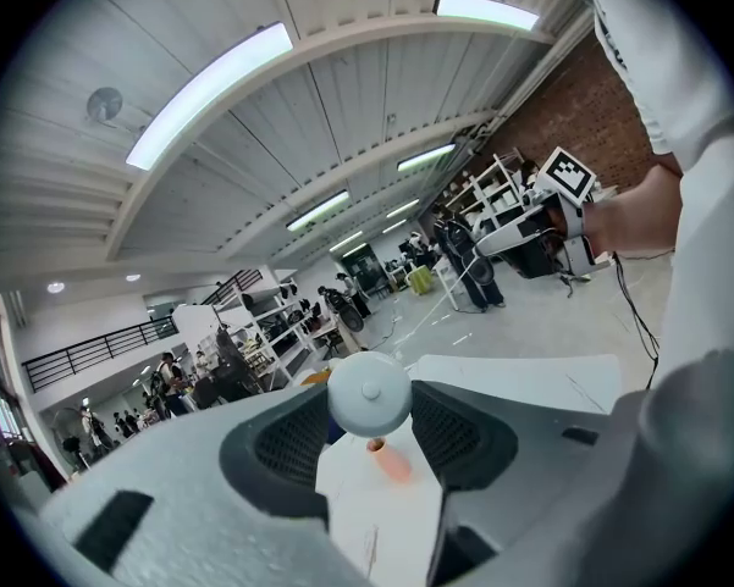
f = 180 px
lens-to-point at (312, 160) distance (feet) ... 7
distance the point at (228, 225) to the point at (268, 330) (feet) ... 6
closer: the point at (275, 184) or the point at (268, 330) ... point at (275, 184)
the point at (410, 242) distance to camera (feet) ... 16
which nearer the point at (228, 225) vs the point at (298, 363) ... point at (228, 225)
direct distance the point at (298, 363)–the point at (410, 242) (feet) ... 13
